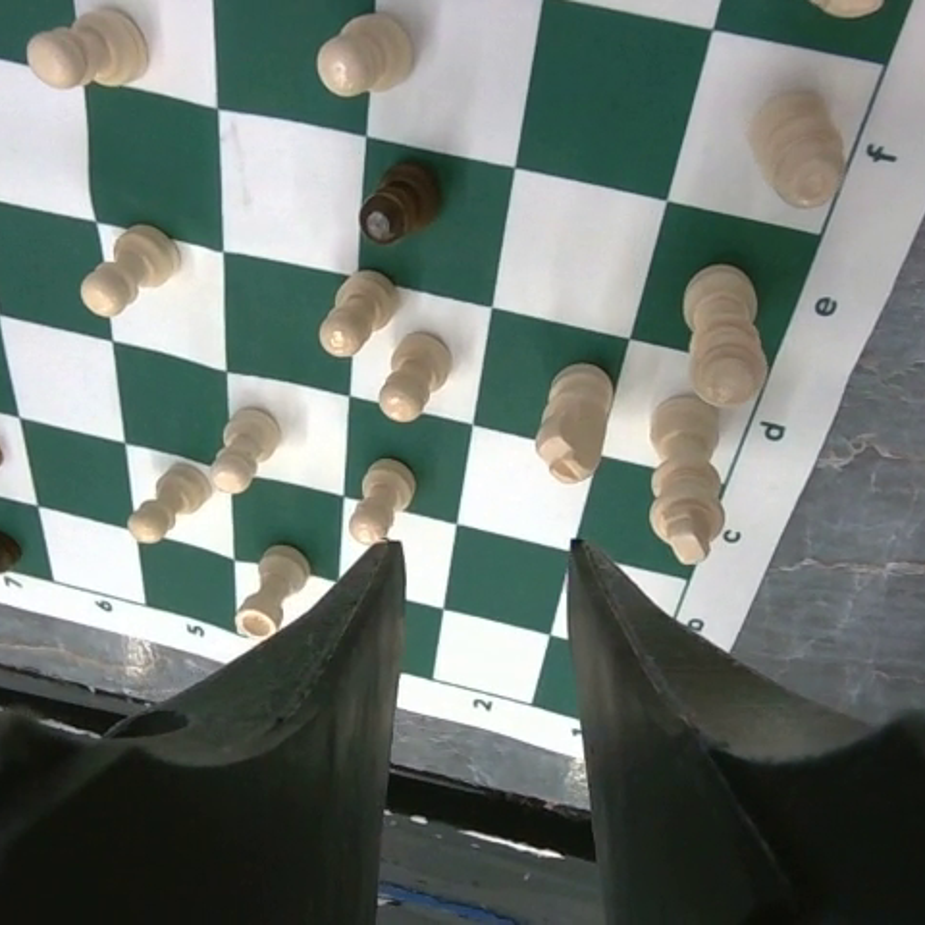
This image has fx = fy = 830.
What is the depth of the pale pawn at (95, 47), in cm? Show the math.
Real size ≈ 2.7 cm
Endpoints: (27, 50), (144, 45)
Apparent size = sqrt((144 - 27)^2 + (50 - 45)^2) = 117 px
Distance = focal length * real size / apparent size = 830 * 2.7 / 117 = 19.2 cm
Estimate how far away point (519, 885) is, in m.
0.369
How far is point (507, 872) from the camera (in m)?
0.364
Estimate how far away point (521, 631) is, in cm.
28.2
